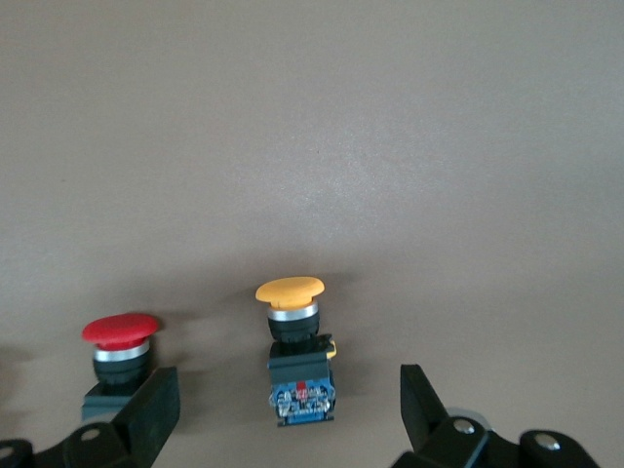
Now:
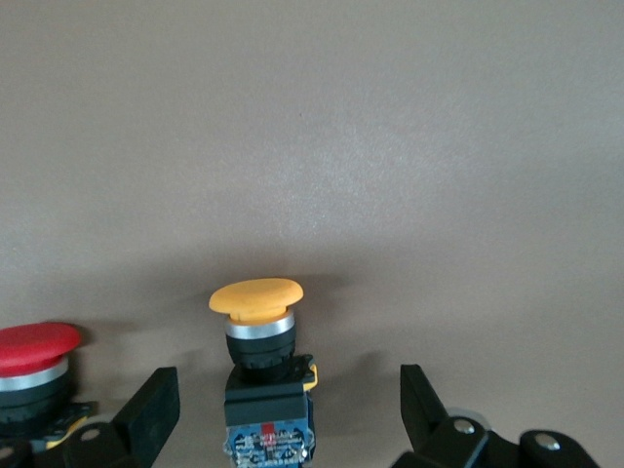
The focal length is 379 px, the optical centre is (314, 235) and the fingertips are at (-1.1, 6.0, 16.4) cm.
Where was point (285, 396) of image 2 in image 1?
[313, 362]
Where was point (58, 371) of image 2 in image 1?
[143, 349]
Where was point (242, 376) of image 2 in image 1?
[281, 348]
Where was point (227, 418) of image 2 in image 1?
[271, 379]
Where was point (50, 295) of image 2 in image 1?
[131, 293]
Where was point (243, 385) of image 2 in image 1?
[281, 354]
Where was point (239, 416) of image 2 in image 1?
[280, 377]
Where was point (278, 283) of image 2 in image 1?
[305, 280]
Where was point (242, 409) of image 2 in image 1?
[282, 372]
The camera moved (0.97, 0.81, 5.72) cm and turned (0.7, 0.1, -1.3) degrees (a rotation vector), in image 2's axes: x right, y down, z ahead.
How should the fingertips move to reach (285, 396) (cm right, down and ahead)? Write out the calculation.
Match in image 1: (313, 362)
Lens distortion: small
With the camera's turn undone = (313, 362) rotated by (-0.7, -0.1, 1.3) degrees = (309, 367)
Parallax in y = 367 - 396 = -29 px
Pixels from centre = 367 - 235 = 132 px
Depth = (focal length * move down - pixels from centre * move ahead) / parallax = (379 * 0.81 - 132 * 5.72) / (-29) = (306.99 - 755.04) / (-29) = -448.05 / (-29) = 15.5 cm
Right of the camera = (x - centre x) * depth / focal length = (285 - 314) * 15.5 / 379 = -1.2 cm
Down from the camera = (y - centre y) * depth / focal length = (396 - 235) * 15.5 / 379 = 6.6 cm
From the fingertips = (right, down, depth) - fingertips = (-1.2, 6.6, 15.5) - (-1.1, 6.0, 16.4) = (-0.1, 0.6, -0.9) cm
Would closing now pinch that exact spot? yes
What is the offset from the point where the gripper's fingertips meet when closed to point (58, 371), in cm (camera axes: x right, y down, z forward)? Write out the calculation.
Match in image 1: (143, 349)
Lens distortion: small
With the camera's turn undone = (143, 349) rotated by (-0.7, -0.1, 1.3) degrees = (139, 350)
Parallax in x = 139 - 58 = 81 px
Pixels from centre = 139 - 314 = -175 px
Depth = (focal length * move right - pixels from centre * move ahead) / parallax = (379 * 0.97 - (-175) * 5.72) / 81 = (367.63 - (-1001)) / 81 = 1368.63 / 81 = 16.9 cm
Right of the camera: about -11.6 cm
Down from the camera: about 6.2 cm
From the fingertips = (right, down, depth) - fingertips = (-11.6, 6.2, 16.9) - (-1.1, 6.0, 16.4) = (-10.5, 0.2, 0.5) cm
Would closing now pinch that exact spot? no
